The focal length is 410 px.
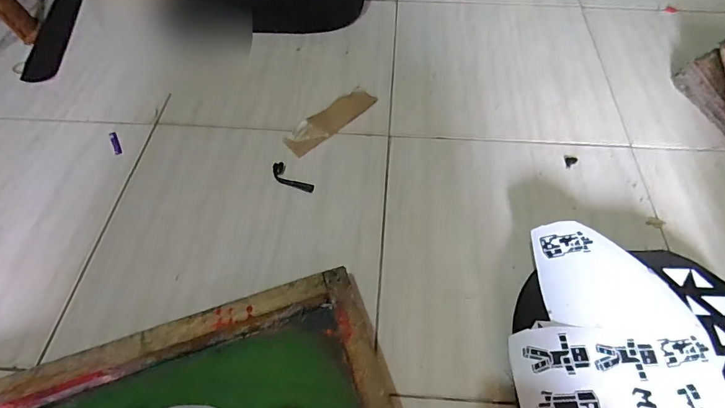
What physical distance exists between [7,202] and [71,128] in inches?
6.19

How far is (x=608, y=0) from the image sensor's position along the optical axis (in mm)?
883

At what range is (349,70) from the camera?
791 mm

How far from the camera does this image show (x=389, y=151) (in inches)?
26.45

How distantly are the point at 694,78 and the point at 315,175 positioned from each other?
2.276 feet

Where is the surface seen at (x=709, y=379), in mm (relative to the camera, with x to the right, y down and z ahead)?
(373, 189, 426)

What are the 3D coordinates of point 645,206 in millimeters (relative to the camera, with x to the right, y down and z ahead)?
(421, 3, 593)

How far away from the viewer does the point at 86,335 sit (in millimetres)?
523

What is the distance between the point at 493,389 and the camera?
0.47 meters

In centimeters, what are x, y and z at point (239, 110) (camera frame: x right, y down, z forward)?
(-22.1, -16.8, 74.5)

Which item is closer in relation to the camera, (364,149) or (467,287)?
(467,287)

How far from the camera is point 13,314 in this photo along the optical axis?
0.54 meters

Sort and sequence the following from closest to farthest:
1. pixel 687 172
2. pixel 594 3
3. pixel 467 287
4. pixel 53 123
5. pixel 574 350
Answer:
1. pixel 574 350
2. pixel 467 287
3. pixel 687 172
4. pixel 53 123
5. pixel 594 3

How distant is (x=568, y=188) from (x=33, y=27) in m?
1.12

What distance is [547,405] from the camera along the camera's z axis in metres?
0.42

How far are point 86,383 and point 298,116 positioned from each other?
0.49 meters

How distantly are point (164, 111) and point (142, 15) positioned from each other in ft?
0.88

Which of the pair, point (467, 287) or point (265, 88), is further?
point (265, 88)

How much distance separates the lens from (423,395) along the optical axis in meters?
0.47

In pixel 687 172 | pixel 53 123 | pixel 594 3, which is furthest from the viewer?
pixel 594 3

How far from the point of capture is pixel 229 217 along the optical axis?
2.000ft

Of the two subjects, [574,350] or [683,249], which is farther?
[683,249]

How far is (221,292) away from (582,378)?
0.44 m
